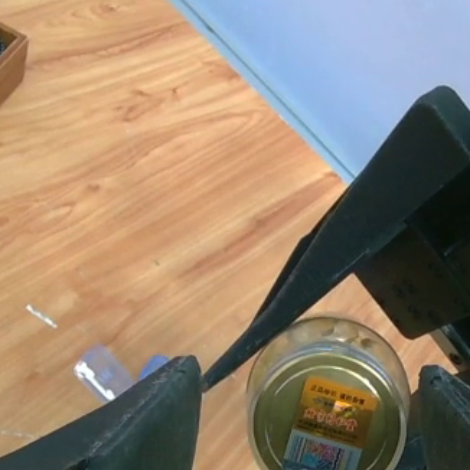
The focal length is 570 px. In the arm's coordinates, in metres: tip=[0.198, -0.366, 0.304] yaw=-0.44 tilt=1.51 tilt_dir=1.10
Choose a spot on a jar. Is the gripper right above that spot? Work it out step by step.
Jar: pixel (326, 384)
Going straight down, the gripper lands at: (306, 373)
Offset right in the picture ≈ 0.000 m
Offset up in the picture ≈ -0.008 m
Picture right, in the arm's axes = (cos(yaw), sin(yaw)) = (cos(-0.44), sin(-0.44)) = (0.905, -0.426)
Picture up, in the arm's axes = (-sin(yaw), cos(yaw)) = (0.426, 0.905)
Move = offset right × picture right + offset up × picture up = 0.000 × (0.905, -0.426) + (-0.008) × (0.426, 0.905) = (-0.003, -0.007) m
Goal = tip + move = (0.198, -0.366) + (-0.003, -0.007) = (0.195, -0.373) m
Length of the move = √((-0.003)² + (-0.007)²) = 0.008 m
Lined up (within 0.02 m)? 0.008 < 0.02, so yes
